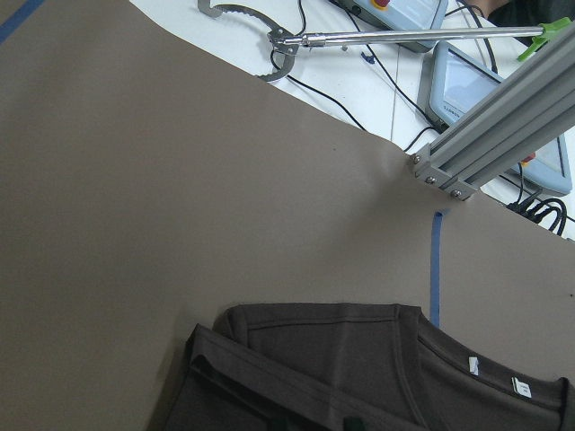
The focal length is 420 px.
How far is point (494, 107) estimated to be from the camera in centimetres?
34.8

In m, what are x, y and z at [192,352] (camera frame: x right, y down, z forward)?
(-0.058, 0.082, 0.253)

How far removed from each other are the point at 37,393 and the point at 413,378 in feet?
0.824

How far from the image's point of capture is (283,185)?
35.2cm

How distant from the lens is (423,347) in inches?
13.24

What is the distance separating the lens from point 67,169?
281 millimetres

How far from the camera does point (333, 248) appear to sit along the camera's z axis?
0.344 m

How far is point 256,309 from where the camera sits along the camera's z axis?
29.1 centimetres

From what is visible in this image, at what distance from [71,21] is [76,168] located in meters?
0.142

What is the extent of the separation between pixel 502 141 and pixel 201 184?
0.862 ft

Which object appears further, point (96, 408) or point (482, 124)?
point (482, 124)

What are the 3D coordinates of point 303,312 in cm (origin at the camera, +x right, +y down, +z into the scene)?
(1.1, 6.9, 30.5)

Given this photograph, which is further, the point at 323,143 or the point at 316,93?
the point at 316,93

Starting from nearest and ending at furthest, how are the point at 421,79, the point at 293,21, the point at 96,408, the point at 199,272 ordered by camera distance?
the point at 96,408 → the point at 199,272 → the point at 293,21 → the point at 421,79

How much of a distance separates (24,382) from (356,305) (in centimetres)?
22.1

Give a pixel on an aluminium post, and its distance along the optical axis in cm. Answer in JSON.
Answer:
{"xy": [485, 135], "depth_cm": 36.8}

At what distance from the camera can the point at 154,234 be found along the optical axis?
285 millimetres

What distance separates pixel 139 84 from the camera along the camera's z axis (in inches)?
13.30

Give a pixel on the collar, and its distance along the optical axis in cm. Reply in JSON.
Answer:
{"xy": [409, 351], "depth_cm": 32.9}
